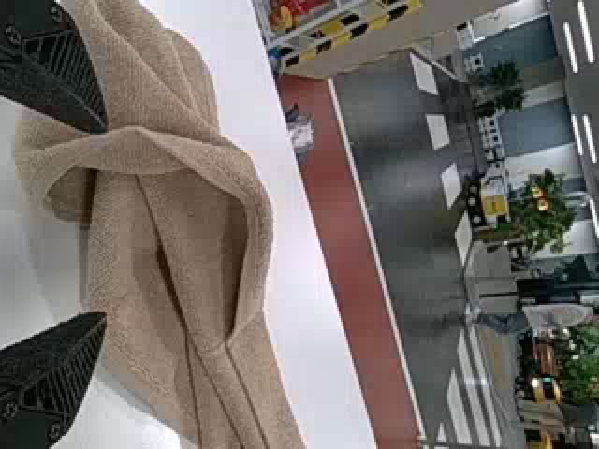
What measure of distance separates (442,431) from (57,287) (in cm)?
426.0

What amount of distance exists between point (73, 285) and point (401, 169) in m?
4.321

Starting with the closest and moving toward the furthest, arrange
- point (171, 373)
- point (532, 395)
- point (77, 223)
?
point (77, 223) < point (171, 373) < point (532, 395)

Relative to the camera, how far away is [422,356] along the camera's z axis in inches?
145.26

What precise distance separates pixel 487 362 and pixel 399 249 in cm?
389.7

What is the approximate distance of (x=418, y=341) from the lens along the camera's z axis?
3.669 m

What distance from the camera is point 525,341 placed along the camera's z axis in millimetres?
9618

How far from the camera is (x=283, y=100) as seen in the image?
229.4 centimetres

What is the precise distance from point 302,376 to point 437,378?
4.007m

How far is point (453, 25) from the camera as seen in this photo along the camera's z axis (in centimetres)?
241.7

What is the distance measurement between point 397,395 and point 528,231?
21.038ft

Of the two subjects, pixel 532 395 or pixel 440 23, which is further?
pixel 532 395

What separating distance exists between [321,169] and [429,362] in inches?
90.55

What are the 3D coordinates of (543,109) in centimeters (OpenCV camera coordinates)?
(641.0, -304.7, 1123.2)

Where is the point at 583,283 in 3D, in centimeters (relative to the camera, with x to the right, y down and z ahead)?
(377.3, 78.9, 574.9)

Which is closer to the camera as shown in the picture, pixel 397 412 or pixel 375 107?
pixel 397 412

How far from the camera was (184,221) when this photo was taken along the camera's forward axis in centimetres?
25.0

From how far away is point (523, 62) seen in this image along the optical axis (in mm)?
11527

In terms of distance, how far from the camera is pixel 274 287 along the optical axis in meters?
0.395

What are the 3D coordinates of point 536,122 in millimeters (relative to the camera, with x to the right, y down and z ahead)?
(6248, -2715, 11285)

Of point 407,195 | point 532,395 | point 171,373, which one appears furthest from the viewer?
point 532,395

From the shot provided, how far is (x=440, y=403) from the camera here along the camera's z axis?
3.925 metres

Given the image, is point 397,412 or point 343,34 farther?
point 397,412
